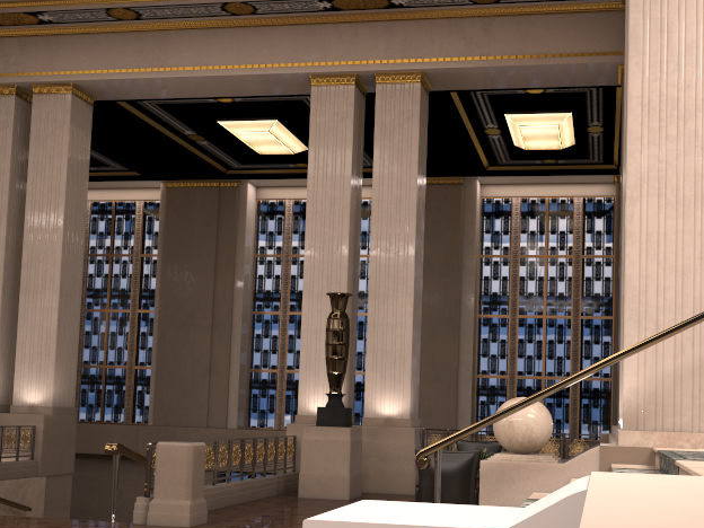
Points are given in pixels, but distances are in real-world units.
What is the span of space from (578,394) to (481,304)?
291 centimetres

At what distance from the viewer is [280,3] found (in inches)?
603

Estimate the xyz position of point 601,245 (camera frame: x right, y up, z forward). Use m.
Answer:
(5.46, 0.41, 21.50)

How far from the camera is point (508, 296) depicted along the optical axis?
2184cm

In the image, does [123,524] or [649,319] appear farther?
[123,524]

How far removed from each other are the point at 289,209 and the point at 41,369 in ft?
28.1

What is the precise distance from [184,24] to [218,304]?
26.6ft

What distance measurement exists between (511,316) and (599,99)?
6441 mm

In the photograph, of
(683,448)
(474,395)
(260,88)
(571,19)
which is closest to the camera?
(683,448)

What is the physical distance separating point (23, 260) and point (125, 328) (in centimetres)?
763

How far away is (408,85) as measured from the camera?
15.4 metres

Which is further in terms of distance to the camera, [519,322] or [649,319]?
[519,322]

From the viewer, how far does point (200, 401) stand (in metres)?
22.5

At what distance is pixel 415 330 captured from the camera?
49.3 feet

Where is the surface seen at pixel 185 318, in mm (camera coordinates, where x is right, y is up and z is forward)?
(-3783, -1264, 22922)

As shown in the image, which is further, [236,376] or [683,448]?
[236,376]

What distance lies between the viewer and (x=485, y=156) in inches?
810

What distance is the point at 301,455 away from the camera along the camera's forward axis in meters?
13.2

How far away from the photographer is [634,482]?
3.22 m

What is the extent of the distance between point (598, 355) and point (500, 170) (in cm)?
453

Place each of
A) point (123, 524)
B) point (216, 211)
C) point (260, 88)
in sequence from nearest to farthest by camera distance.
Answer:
1. point (123, 524)
2. point (260, 88)
3. point (216, 211)

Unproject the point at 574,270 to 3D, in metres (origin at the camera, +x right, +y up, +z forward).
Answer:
(4.87, -0.14, 21.53)

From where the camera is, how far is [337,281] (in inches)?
597
